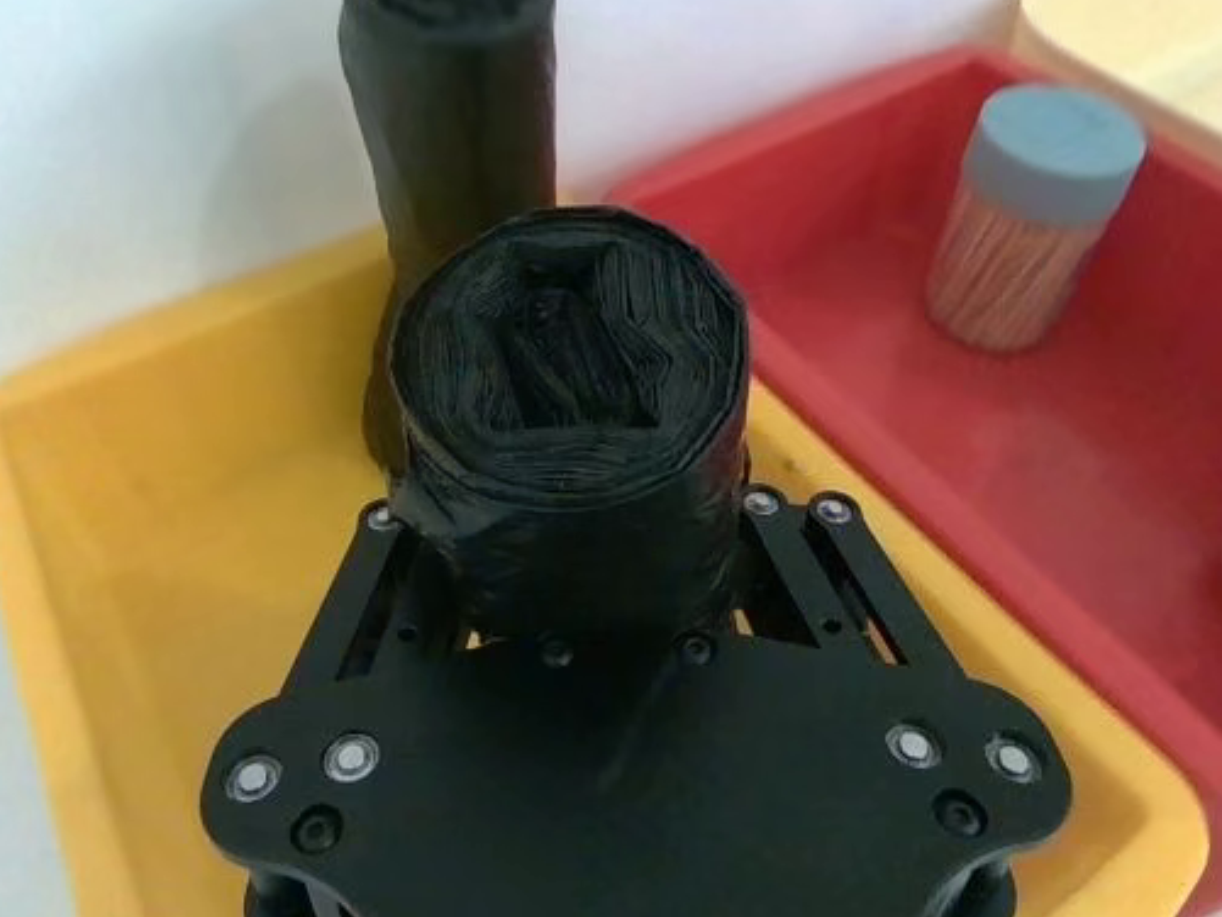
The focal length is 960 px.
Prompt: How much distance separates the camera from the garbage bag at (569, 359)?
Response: around 4.7 inches

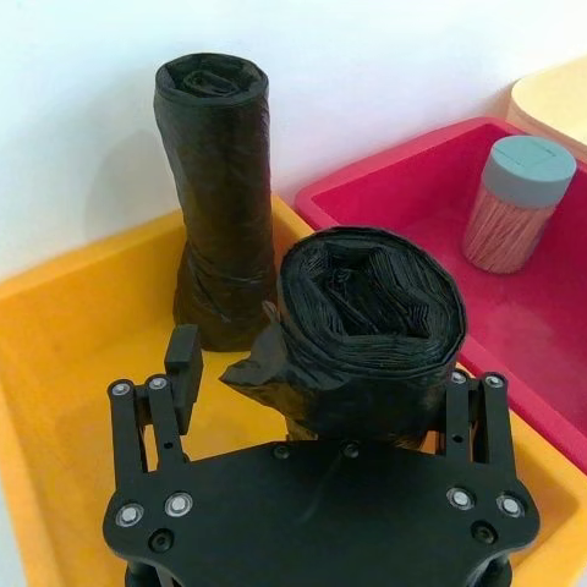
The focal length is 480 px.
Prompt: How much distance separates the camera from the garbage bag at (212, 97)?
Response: around 7.6 inches

